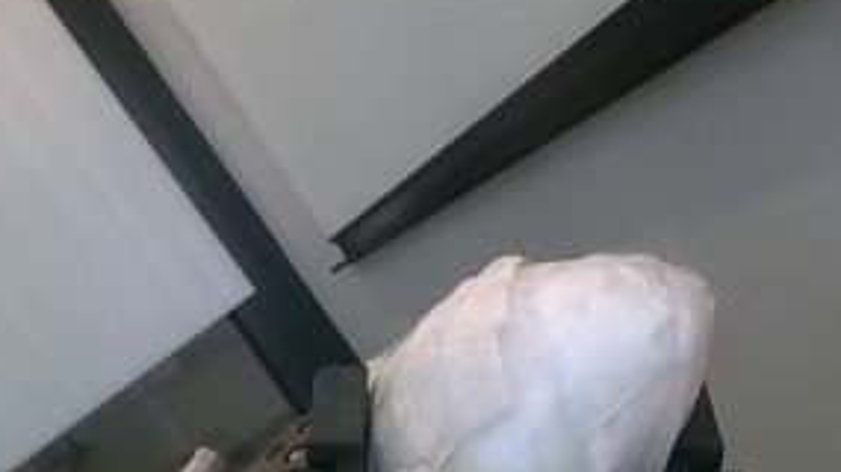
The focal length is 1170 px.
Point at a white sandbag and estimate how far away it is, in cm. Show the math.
Position in the image: (538, 393)
Edge pixels: (373, 432), (670, 445)
Span in the image = √((670 - 373)² + (445 - 432)²) = 297 px
True span ≈ 4.0 cm
Depth = focal length · true span / span in the image = 1170 · 4.0 / 297 = 15.8 cm
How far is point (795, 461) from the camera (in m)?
1.07
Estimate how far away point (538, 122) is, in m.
1.07
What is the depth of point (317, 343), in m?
2.36
